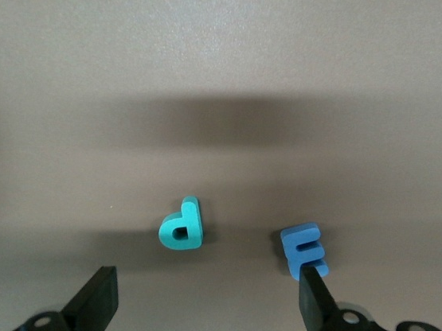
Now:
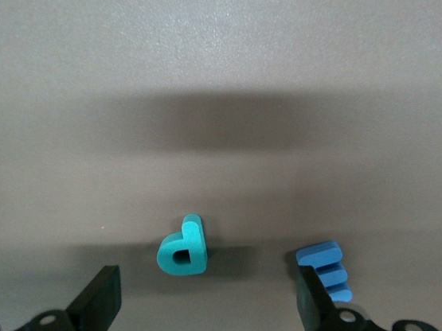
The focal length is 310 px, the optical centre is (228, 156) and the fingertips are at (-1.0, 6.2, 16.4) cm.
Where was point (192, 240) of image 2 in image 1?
[190, 219]
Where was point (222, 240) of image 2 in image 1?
[216, 219]
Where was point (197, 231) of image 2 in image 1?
[195, 210]
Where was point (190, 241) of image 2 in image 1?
[188, 219]
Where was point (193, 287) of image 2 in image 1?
[190, 258]
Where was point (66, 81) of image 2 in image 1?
[82, 78]
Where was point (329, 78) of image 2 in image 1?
[311, 81]
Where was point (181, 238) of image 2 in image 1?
[181, 216]
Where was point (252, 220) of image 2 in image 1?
[242, 202]
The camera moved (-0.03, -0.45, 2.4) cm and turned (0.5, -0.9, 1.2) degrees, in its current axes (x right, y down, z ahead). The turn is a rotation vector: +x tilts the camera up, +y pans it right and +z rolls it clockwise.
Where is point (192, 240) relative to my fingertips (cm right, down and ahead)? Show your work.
In image 1: (190, 219)
Lens distortion: small
Without the rotation = (190, 219) rotated by (-0.5, 0.9, -1.2) degrees = (196, 222)
Disparity in y = 222 - 240 = -18 px
Pixels from centre = 222 - 156 = 66 px
Depth = (focal length · move down - pixels from centre · move ahead) / disparity = (310 · (-0.45) - 66 · 2.4) / (-18) = (-139.5 - 158.4) / (-18) = -297.9 / (-18) = 16.5 cm
Right of the camera = (x - centre x) · depth / focal length = (192 - 228) · 16.5 / 310 = -1.9 cm
Down from the camera = (y - centre y) · depth / focal length = (240 - 156) · 16.5 / 310 = 4.5 cm
From the fingertips = (right, down, depth) - fingertips = (-1.9, 4.5, 16.5) - (-1.0, 6.2, 16.4) = (-0.9, -1.7, 0.1) cm
Would the fingertips close on that exact spot? maybe
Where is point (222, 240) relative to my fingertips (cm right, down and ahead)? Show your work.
In image 1: (216, 219)
Lens distortion: small
Without the rotation = (216, 219) rotated by (-0.5, 0.9, -1.2) degrees = (222, 222)
Disparity in y = 222 - 240 = -18 px
Pixels from centre = 222 - 156 = 66 px
Depth = (focal length · move down - pixels from centre · move ahead) / disparity = (310 · (-0.45) - 66 · 2.4) / (-18) = (-139.5 - 158.4) / (-18) = -297.9 / (-18) = 16.5 cm
Right of the camera = (x - centre x) · depth / focal length = (222 - 228) · 16.5 / 310 = -0.3 cm
Down from the camera = (y - centre y) · depth / focal length = (240 - 156) · 16.5 / 310 = 4.5 cm
From the fingertips = (right, down, depth) - fingertips = (-0.3, 4.5, 16.5) - (-1.0, 6.2, 16.4) = (0.7, -1.7, 0.1) cm
Would the fingertips close on that exact spot? maybe
